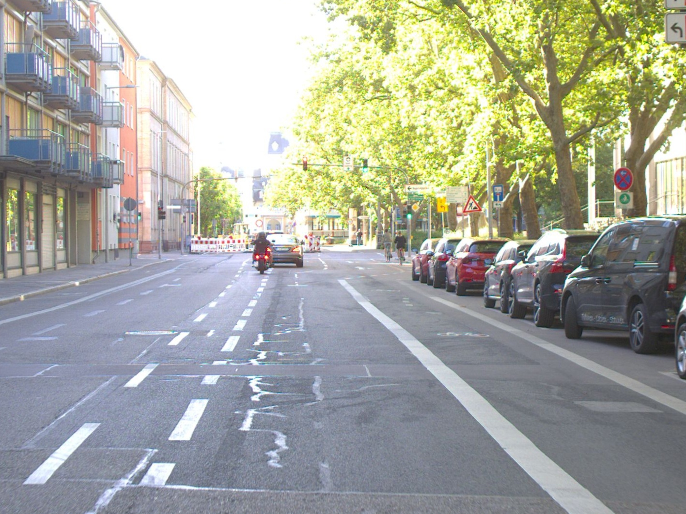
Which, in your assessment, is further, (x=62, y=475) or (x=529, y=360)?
(x=529, y=360)

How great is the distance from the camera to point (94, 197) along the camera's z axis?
77.4m

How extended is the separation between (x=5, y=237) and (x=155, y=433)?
132 ft

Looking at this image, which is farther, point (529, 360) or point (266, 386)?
point (529, 360)

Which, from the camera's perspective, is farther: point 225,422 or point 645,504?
point 225,422

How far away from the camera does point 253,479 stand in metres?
9.94

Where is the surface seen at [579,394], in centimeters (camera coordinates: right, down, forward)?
(219, 126, 1538)

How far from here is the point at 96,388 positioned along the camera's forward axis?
15.4 m

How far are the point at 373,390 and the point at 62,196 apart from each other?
163 ft

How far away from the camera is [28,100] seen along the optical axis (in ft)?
183

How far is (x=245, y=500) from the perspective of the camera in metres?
9.33

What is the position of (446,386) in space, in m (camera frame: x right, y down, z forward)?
(0.98, 1.23, 15.74)

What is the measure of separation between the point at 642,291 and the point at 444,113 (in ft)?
175

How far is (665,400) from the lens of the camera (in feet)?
49.3

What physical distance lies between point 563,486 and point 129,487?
2566 mm

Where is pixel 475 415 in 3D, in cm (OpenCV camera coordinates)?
(108, 127, 1345)

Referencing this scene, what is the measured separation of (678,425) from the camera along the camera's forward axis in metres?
13.1

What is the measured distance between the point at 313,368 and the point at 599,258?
7.45 m

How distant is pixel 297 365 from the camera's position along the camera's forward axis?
18.1 metres

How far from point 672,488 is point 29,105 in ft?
158

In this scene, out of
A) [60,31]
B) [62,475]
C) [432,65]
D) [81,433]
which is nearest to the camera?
[62,475]

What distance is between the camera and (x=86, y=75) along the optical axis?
62.7 meters

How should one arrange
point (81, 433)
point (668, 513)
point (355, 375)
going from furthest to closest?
point (355, 375) > point (81, 433) > point (668, 513)
